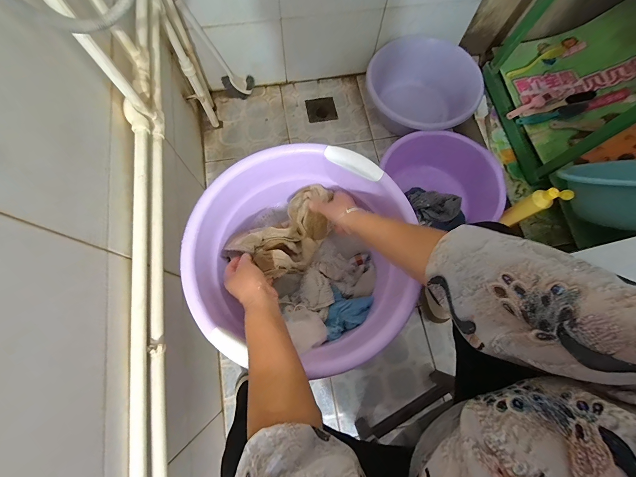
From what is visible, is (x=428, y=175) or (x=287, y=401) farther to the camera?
(x=428, y=175)

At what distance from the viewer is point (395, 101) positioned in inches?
40.65

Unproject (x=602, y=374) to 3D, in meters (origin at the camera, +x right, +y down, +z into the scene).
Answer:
(0.209, 0.100, 0.212)

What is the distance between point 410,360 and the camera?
2.671ft

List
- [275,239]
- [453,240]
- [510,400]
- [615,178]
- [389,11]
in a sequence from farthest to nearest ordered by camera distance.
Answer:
[389,11] > [615,178] > [275,239] > [453,240] > [510,400]

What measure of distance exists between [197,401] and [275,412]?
444 mm

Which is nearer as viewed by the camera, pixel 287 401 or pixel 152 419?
pixel 287 401

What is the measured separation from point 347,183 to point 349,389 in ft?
1.886

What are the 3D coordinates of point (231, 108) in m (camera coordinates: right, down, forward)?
(-0.317, -0.479, 1.059)

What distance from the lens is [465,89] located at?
0.941 metres

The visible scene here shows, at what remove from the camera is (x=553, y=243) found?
85.6 cm

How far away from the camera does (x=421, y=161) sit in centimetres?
98.5

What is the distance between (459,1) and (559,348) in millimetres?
1131

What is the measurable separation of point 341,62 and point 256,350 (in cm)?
112.8

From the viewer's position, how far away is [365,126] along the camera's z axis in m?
1.047

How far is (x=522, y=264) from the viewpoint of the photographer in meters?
0.298

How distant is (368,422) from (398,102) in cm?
102.2

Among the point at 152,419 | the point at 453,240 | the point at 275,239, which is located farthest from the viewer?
the point at 275,239

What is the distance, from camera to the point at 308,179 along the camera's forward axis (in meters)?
0.604

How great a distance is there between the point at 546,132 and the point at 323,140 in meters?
0.738

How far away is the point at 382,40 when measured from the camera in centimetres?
99.3

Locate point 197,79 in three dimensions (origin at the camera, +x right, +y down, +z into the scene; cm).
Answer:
(-35.4, -46.8, 84.8)

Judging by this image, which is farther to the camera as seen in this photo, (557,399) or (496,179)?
(496,179)
